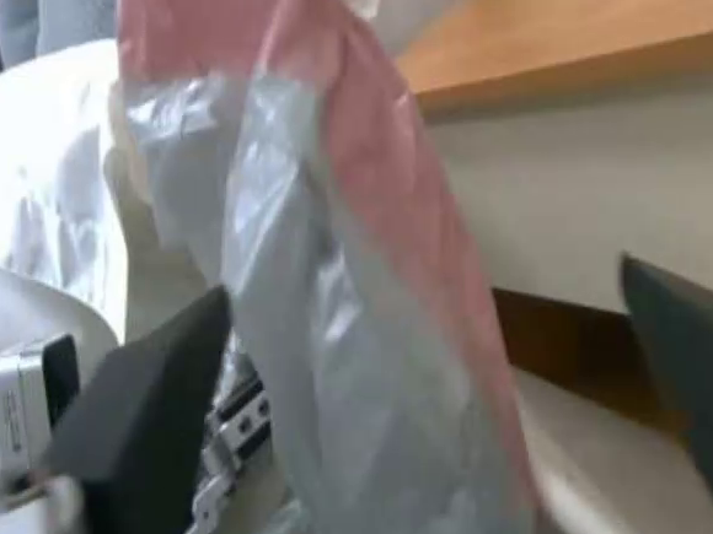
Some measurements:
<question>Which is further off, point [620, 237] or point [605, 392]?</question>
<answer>point [605, 392]</answer>
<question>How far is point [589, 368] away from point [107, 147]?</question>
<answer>~57.8 cm</answer>
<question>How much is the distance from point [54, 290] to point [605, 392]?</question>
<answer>~57.4 cm</answer>
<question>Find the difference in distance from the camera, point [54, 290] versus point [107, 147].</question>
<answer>~10.1 cm</answer>
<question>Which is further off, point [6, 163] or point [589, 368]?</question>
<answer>point [589, 368]</answer>
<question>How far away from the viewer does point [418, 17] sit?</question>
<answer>~69.0 cm</answer>
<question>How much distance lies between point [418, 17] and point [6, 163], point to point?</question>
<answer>~44.3 cm</answer>
